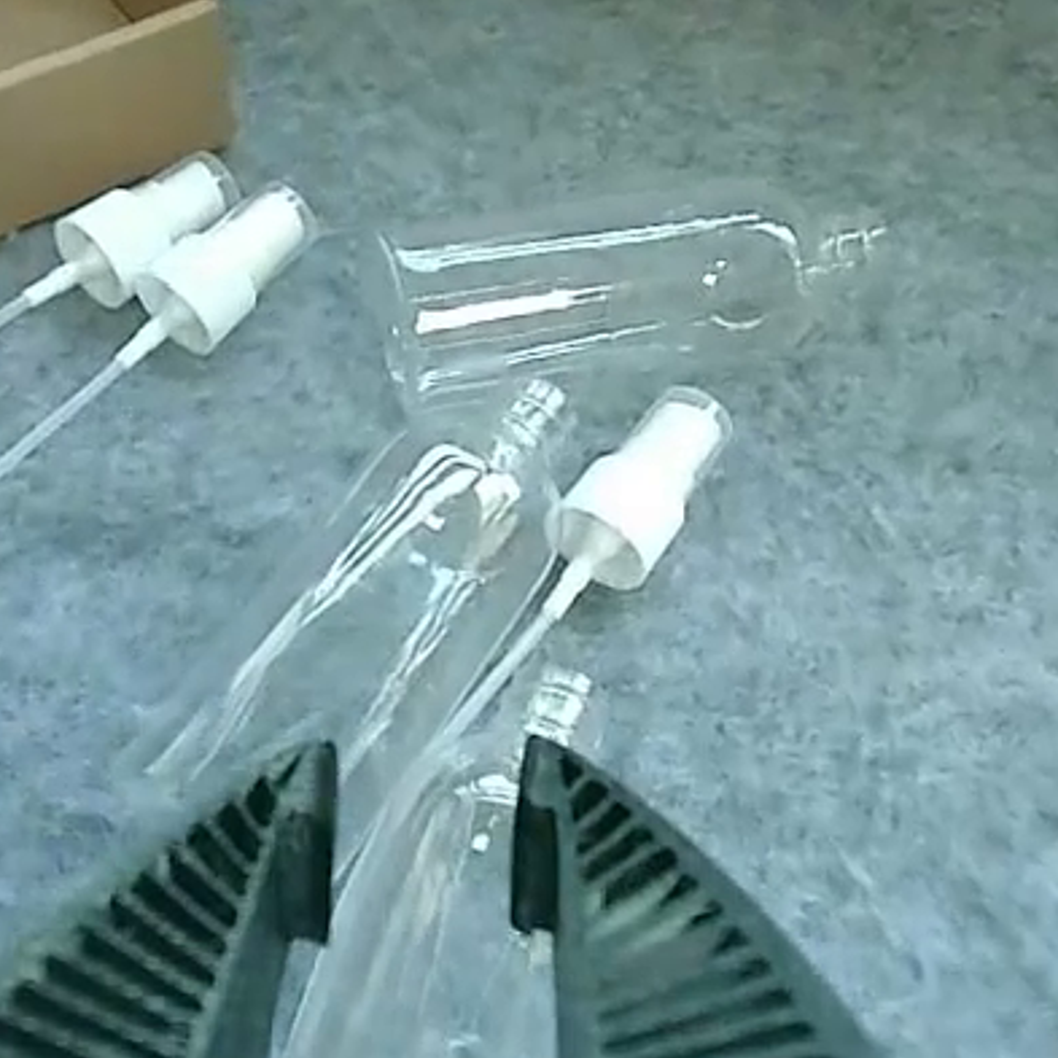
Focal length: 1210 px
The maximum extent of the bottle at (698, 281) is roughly 4.6 in.
